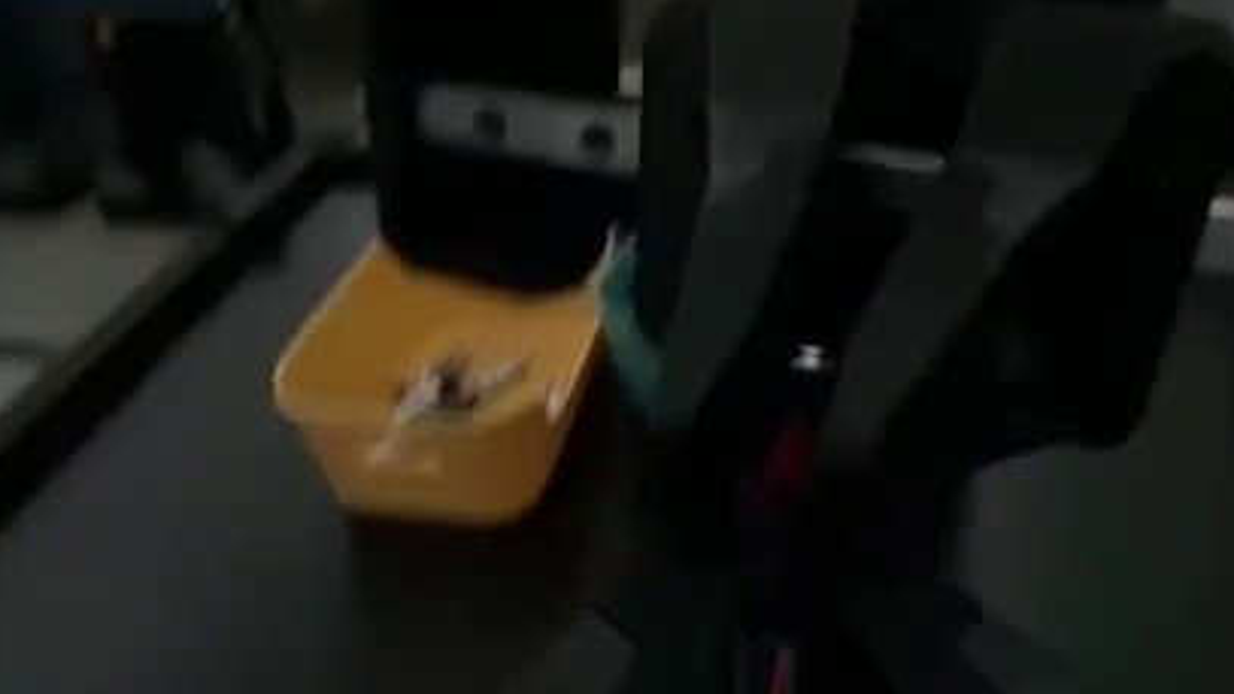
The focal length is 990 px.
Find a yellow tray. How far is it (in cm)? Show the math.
Position in the image: (456, 471)
Edge pixels: (281, 359), (576, 417)
Size in the image = sqrt((576 - 281)**2 + (417 - 359)**2) = 301 px
Physical size ~ 11.3 cm
Depth = focal length * physical size / size in the image = 990 * 11.3 / 301 = 37.2 cm
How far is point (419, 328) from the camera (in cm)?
45.5
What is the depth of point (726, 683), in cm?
6.9
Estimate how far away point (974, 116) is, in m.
0.122
